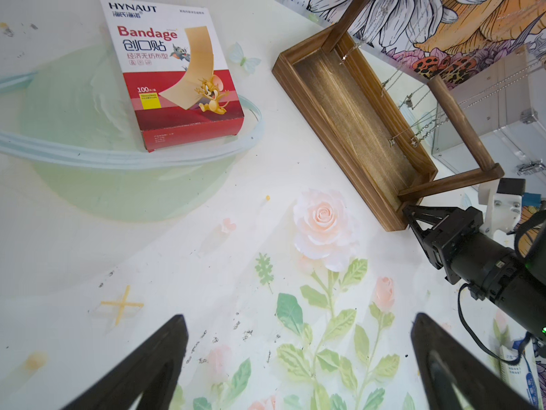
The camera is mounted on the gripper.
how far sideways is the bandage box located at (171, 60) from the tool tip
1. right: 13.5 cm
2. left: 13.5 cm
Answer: 2
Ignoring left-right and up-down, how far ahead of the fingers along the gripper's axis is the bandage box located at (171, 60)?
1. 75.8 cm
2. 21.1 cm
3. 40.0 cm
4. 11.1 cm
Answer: 2
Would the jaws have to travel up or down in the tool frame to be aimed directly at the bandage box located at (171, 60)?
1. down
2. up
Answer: 2
